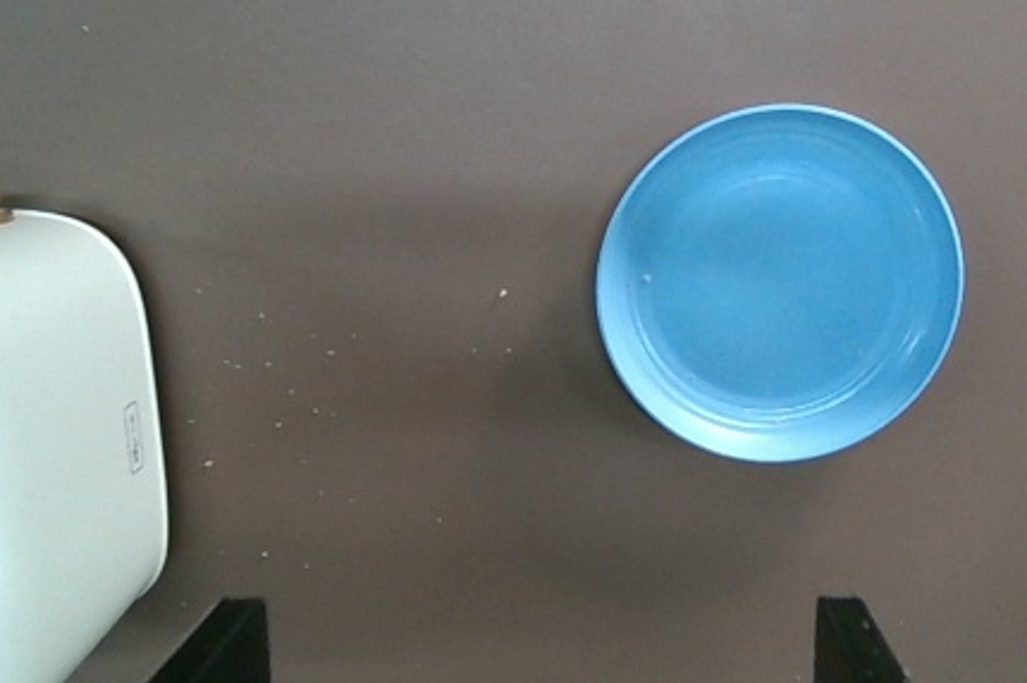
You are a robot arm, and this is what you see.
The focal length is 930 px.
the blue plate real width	19.7 cm
